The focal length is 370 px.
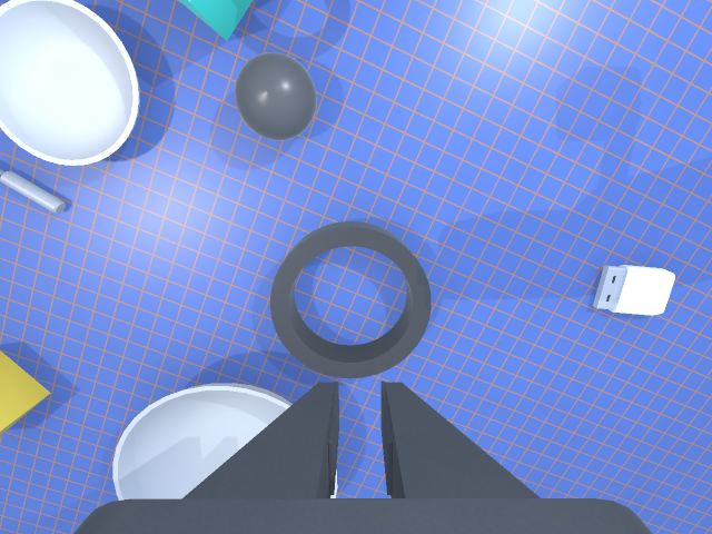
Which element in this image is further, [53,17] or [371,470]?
[371,470]

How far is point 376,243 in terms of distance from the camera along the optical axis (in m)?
0.215

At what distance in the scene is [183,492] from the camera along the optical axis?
0.885 ft

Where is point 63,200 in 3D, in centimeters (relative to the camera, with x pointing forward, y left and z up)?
(22.8, 18.1, 4.1)

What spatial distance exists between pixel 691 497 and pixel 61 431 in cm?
49.6

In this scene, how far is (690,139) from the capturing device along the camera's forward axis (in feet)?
0.746

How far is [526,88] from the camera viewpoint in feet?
0.714

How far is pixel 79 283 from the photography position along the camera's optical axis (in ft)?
0.795

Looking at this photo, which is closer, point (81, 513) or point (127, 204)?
point (127, 204)

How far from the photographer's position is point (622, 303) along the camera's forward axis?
9.60 inches

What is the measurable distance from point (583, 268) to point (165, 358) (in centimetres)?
29.4

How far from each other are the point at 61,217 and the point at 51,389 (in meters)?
0.127

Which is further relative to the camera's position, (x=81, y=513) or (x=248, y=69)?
(x=81, y=513)

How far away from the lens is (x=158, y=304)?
24.7cm

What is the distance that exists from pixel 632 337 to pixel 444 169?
0.600 feet

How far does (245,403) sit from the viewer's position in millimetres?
264

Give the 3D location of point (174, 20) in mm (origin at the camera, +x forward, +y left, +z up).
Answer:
(205, 101, 137)
